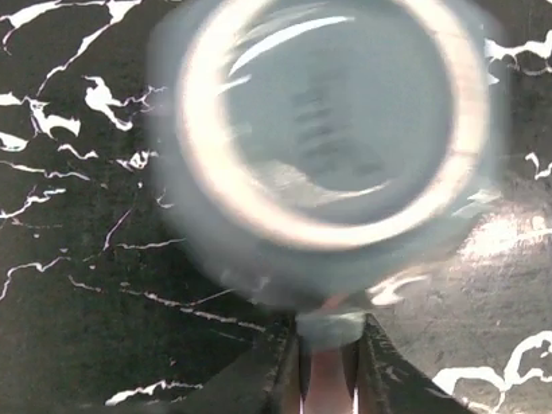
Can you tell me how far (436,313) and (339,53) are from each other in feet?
0.45

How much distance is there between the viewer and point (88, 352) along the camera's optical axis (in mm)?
194

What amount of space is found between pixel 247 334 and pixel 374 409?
0.11 meters

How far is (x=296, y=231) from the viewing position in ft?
0.28

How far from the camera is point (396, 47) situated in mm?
88

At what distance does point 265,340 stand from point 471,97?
63mm

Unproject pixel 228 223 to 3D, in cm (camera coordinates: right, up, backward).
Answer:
(-0.8, -0.3, -8.8)

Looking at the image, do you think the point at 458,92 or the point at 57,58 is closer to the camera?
the point at 458,92

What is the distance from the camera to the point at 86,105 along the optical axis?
0.667 feet

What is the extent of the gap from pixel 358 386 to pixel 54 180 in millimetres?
134

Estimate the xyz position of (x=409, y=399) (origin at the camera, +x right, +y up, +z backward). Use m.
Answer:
(0.020, -0.030, -0.077)

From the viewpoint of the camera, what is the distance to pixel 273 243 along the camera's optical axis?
0.284 ft

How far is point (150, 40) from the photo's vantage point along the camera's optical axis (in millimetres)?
206

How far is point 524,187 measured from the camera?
0.20 metres

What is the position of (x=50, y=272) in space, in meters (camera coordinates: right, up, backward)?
(-0.080, -0.024, -0.197)

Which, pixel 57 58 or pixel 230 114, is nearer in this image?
pixel 230 114

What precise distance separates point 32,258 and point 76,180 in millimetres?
32

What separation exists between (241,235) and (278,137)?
0.02 metres

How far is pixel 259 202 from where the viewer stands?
0.282 ft

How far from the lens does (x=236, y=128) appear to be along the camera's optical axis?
8.8 cm

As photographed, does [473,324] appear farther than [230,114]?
Yes
